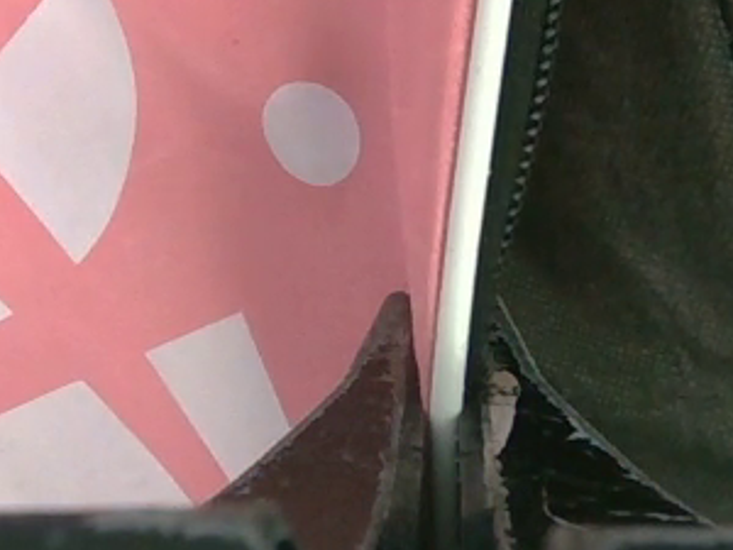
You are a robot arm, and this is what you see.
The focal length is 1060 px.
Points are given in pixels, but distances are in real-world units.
The direct distance between the spot at (123,287) and the spot at (204,385) works out to 2.3 cm.
From the spot at (296,79) to the spot at (272,402) it is 6.0 cm.
The spot at (272,402) has a depth from the camera of 20.0 cm.
Straight-line distance, the spot at (296,216) to the spot at (76,414): 5.5 cm.
